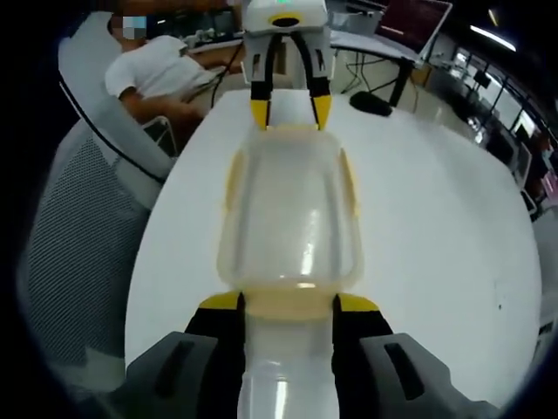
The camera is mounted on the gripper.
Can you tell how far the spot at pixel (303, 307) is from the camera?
111 mm
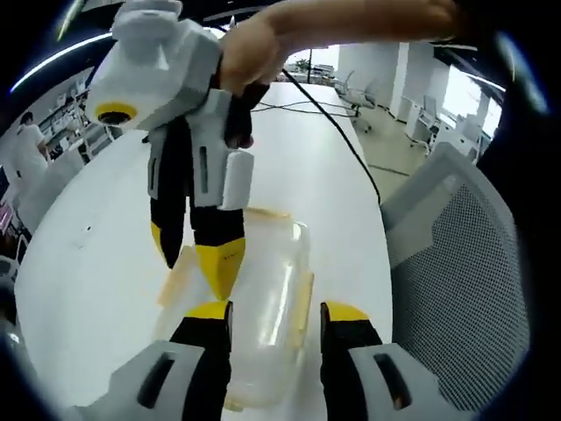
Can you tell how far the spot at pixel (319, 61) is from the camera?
2883 mm
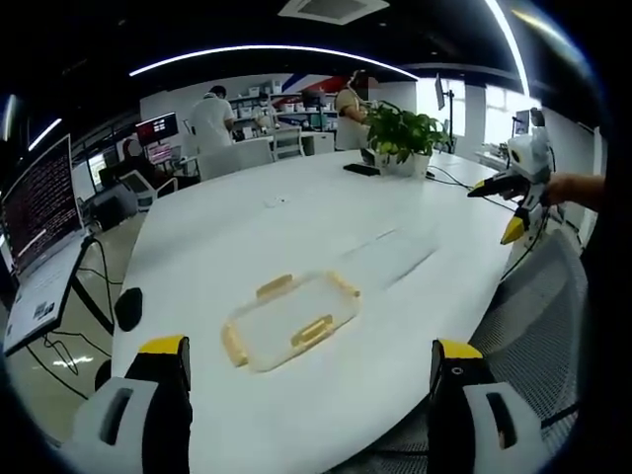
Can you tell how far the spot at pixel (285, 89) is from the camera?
4935 mm
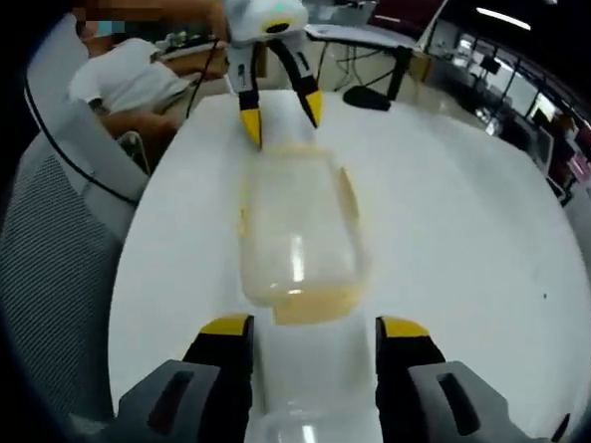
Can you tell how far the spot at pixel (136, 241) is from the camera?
182 mm
